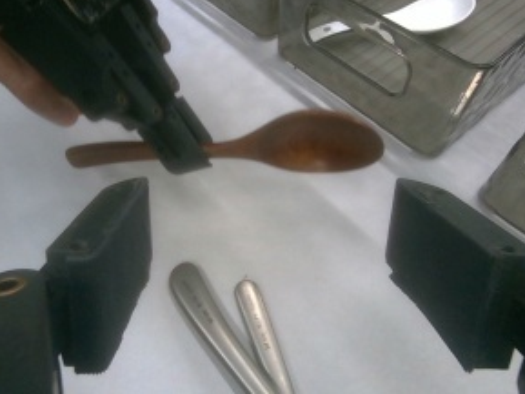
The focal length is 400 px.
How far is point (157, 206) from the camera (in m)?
0.249
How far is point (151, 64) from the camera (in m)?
0.205
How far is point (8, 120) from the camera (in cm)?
30.0
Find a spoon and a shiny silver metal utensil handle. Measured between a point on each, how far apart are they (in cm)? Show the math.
Spoon: at (313, 140), depth ≈ 20.6 cm
Shiny silver metal utensil handle: at (189, 289), depth ≈ 21.2 cm
Offset across the image ≈ 10.3 cm
Depth offset = 21.2 − 20.6 = 0.6 cm
Total distance = √(offset across the image² + depth offset²) = √(10.3² + 0.6²) = 10.3 cm
